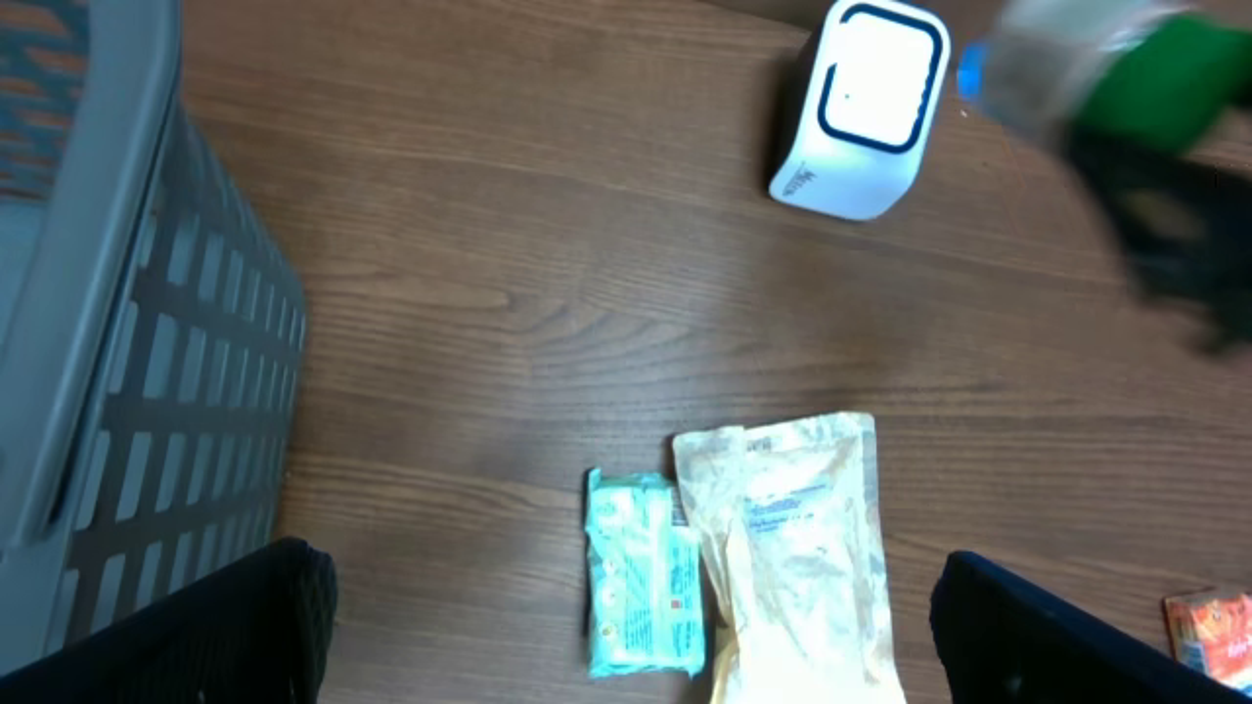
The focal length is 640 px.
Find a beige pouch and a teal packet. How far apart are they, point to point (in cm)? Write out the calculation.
Beige pouch: at (775, 480), depth ≈ 42.2 cm
Teal packet: at (640, 538), depth ≈ 40.0 cm
Gap across the image ≈ 9.6 cm
Depth gap = 42.2 - 40.0 = 2.2 cm
Distance = √(gap across the image² + depth gap²) = √(9.6² + 2.2²) = 9.8 cm
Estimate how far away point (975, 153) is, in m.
0.51
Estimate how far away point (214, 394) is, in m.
0.24
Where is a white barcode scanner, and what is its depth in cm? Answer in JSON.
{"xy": [871, 65], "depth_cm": 41.4}
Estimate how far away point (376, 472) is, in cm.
40.0
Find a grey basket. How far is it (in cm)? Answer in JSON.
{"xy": [153, 300], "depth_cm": 18.3}
